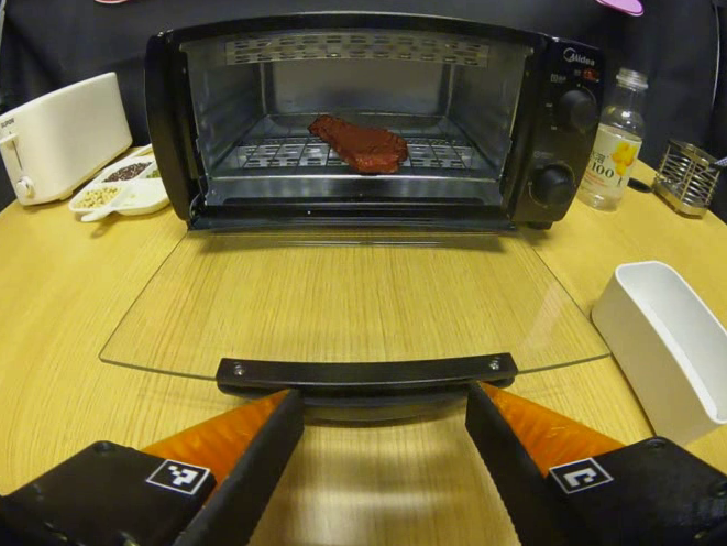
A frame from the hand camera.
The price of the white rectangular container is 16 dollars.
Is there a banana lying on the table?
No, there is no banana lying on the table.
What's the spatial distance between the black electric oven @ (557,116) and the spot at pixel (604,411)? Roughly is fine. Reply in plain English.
Looks like 213 mm.
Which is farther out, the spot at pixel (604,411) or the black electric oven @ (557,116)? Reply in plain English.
The black electric oven @ (557,116), by depth.
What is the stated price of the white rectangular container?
16 dollars
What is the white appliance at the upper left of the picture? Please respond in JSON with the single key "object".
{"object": "toaster"}
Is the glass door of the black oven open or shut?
The glass door of the oven is open.
